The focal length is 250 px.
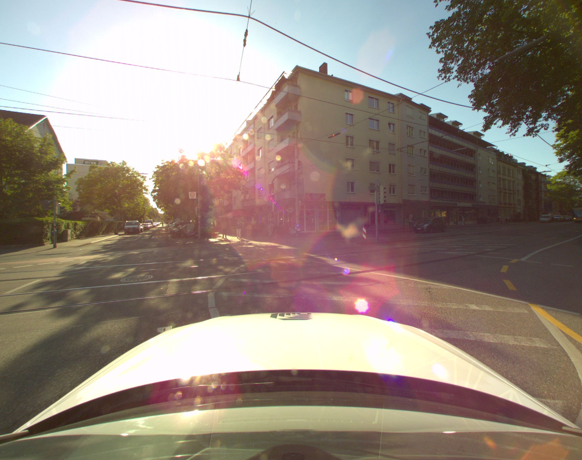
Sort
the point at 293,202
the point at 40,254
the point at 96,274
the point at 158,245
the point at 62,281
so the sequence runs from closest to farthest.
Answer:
the point at 62,281
the point at 96,274
the point at 40,254
the point at 158,245
the point at 293,202

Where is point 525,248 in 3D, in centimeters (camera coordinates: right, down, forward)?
(1135, 85, 1238)

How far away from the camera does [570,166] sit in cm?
4542

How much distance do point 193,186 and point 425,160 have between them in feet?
109

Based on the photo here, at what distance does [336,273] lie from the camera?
294 inches

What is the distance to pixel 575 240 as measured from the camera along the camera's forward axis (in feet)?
52.5

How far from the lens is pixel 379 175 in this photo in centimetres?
3183

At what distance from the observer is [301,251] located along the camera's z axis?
40.9 feet

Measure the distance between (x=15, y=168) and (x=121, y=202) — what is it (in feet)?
112

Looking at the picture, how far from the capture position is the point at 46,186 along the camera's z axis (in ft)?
71.4

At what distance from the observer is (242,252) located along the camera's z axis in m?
12.9

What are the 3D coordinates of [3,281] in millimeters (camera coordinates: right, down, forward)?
(-8188, 1437, 7112)

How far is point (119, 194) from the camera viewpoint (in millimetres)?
49814

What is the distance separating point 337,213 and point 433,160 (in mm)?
25354

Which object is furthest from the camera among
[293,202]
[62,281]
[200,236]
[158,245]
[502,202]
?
[502,202]

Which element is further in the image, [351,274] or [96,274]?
[96,274]

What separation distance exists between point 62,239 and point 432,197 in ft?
149

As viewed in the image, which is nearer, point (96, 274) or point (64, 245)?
point (96, 274)

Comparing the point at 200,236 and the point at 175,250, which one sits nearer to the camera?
the point at 175,250

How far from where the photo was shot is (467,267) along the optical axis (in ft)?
26.0

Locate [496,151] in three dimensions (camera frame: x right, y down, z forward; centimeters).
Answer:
(4578, -1722, 5585)

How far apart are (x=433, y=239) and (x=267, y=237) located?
13.6 metres

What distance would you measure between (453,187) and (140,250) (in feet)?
154
